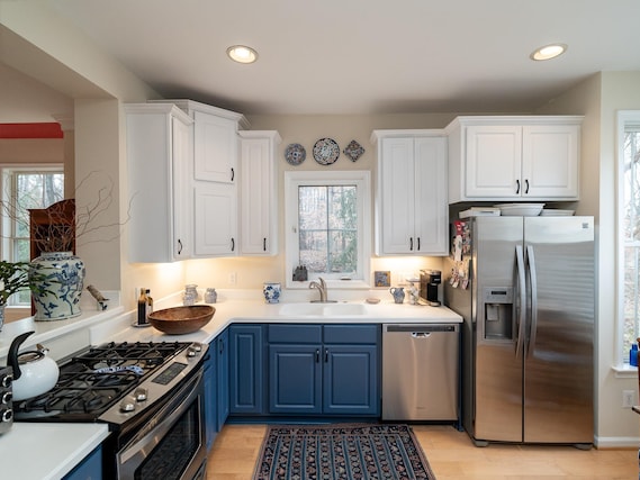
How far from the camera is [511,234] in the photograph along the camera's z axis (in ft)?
7.33

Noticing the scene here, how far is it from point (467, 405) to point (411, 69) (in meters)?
2.49

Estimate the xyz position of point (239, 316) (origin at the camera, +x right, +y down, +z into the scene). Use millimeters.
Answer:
(-638, 604, 2540)

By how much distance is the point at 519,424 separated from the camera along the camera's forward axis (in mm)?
2253

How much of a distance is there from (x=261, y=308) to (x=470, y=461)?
74.3 inches

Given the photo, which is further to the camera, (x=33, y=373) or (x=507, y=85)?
(x=507, y=85)

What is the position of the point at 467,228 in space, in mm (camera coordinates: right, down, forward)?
(1108, -85, 2390)

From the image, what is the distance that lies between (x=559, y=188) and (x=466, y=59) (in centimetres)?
126

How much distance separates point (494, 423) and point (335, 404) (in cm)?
114

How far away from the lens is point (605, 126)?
228 centimetres

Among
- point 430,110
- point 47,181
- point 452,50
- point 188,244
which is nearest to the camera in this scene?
point 452,50

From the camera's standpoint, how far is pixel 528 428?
2247 millimetres

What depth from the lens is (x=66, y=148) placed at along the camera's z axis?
2739 mm

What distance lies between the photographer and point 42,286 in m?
1.71

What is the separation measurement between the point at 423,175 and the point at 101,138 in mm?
2433

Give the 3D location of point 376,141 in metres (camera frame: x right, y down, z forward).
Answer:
(0.51, -0.89, 2.87)

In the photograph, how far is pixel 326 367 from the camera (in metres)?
2.50

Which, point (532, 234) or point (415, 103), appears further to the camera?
point (415, 103)

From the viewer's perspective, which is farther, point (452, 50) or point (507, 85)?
point (507, 85)

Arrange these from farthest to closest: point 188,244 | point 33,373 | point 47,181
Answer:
point 47,181, point 188,244, point 33,373

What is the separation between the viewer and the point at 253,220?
2861 millimetres

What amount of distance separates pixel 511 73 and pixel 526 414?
2.43 meters

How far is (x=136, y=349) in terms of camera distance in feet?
6.03
